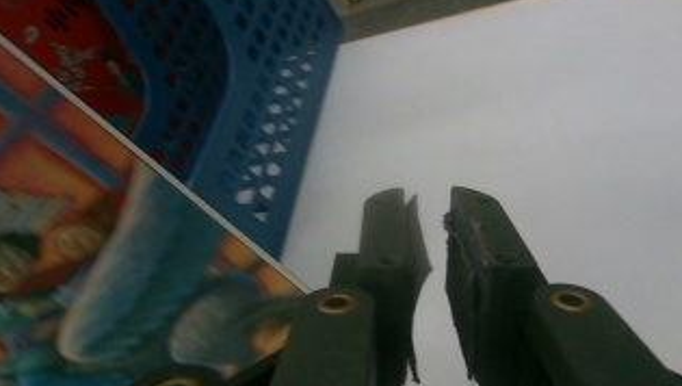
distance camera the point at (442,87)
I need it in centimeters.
~35.0 centimeters
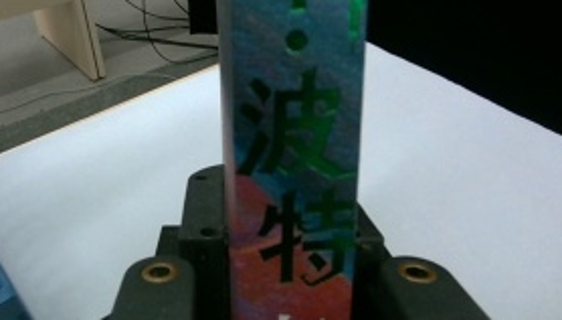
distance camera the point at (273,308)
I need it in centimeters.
~6.8 centimeters
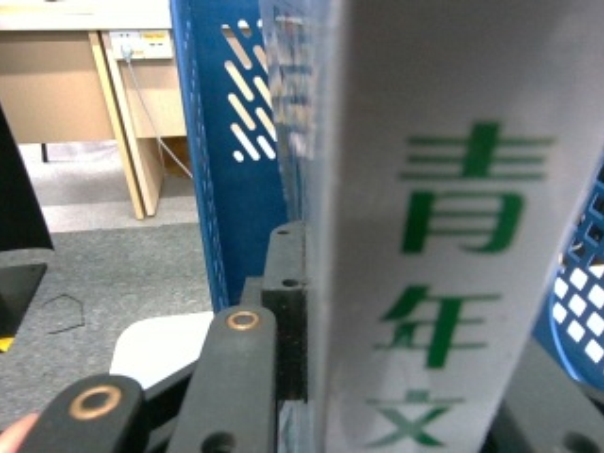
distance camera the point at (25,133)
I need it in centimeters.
~135.1 centimeters
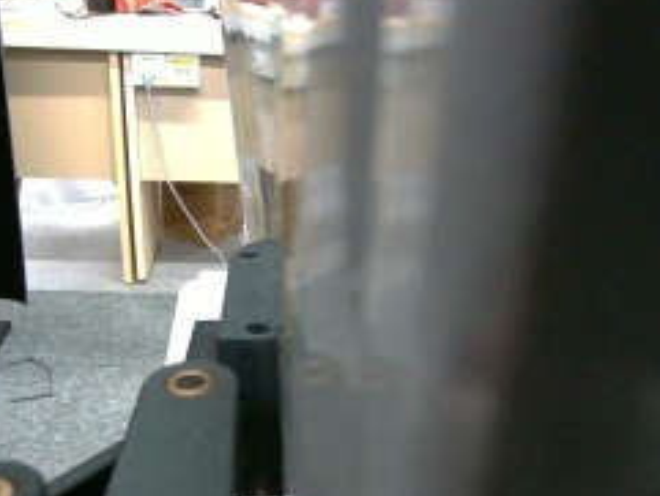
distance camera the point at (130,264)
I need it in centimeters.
~175.0 centimeters
